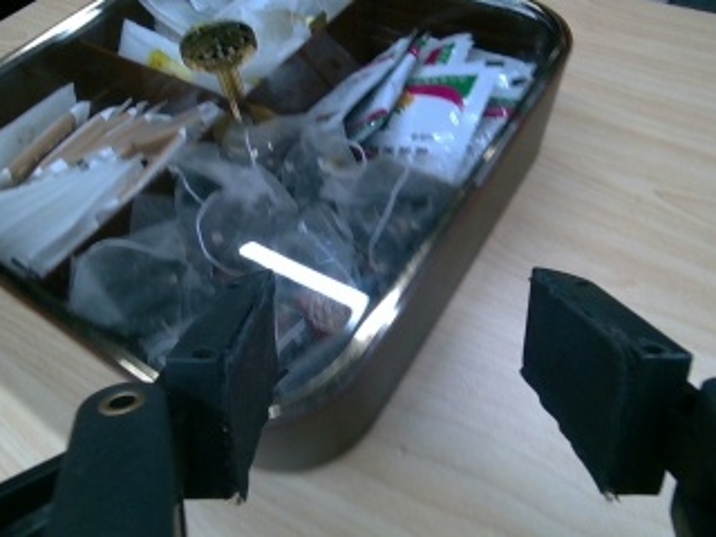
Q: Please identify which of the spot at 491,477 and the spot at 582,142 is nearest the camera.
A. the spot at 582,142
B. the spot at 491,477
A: B
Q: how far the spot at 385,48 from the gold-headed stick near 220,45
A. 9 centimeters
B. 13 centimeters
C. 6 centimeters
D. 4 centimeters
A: B
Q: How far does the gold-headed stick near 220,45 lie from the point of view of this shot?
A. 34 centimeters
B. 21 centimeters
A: B
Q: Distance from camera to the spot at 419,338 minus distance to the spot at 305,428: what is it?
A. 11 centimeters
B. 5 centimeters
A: B
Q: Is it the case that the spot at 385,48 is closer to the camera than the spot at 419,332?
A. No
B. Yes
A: A
